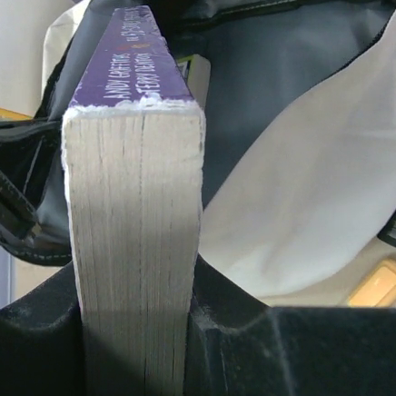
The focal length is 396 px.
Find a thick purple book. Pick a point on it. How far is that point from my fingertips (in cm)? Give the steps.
Where the fingertips would meet: pixel (139, 237), depth ≈ 15.0 cm
Thick purple book: pixel (133, 201), depth ≈ 6.5 cm
Ahead = object depth − fingertip depth = 6.5 − 15.0 = -8.5 cm
Right of the fingertips ≈ 0.0 cm
Down from the fingertips ≈ -1.5 cm
Distance = √(ahead² + right² + down²) = √((-8.5)² + 0.0² + (-1.5)²) = 8.6 cm
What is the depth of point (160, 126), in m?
0.060
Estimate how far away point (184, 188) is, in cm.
6.4
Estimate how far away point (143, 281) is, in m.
0.071
